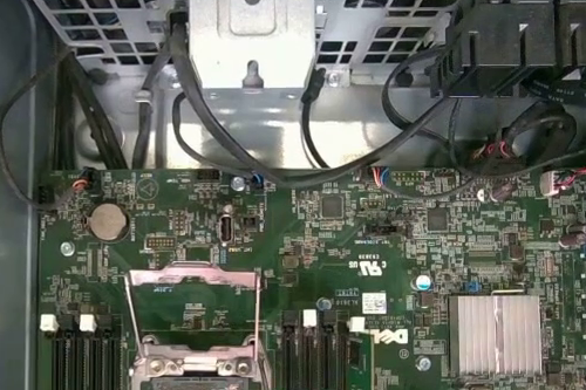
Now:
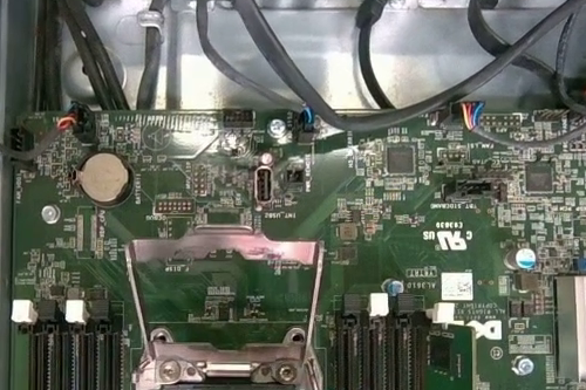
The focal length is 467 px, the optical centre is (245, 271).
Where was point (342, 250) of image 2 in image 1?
[287, 275]
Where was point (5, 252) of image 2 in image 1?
[33, 277]
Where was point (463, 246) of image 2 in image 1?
[379, 272]
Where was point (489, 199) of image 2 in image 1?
[399, 237]
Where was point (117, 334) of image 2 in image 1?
[118, 339]
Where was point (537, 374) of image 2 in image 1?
[434, 369]
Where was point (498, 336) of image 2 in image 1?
[405, 341]
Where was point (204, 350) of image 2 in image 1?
[182, 351]
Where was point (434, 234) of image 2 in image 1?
[357, 264]
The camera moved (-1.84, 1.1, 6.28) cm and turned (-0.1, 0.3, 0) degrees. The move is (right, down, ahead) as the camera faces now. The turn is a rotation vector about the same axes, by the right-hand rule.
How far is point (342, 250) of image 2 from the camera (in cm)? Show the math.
Match in image 1: (287, 275)
Lens distortion: small
Without the rotation = (287, 275) rotated by (0.1, -0.3, 0) degrees = (285, 274)
Parallax in x = 285 - 342 = -57 px
Pixels from centre = 285 - 245 = 40 px
Depth = (focal length · move right - pixels from centre · move ahead) / parallax = (467 · (-1.84) - 40 · 6.28) / (-57) = (-859.28 - 251.2) / (-57) = -1110.48 / (-57) = 19.5 cm
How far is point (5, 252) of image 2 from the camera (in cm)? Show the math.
Match in image 1: (33, 277)
Lens distortion: small
Without the rotation = (33, 277) rotated by (0.1, -0.3, 0) degrees = (30, 276)
Parallax in x = 30 - 5 = 25 px
Pixels from centre = 30 - 245 = -215 px
Depth = (focal length · move right - pixels from centre · move ahead) / parallax = (467 · (-1.84) - (-215) · 6.28) / 25 = (-859.28 - (-1350.2)) / 25 = 490.92 / 25 = 19.6 cm
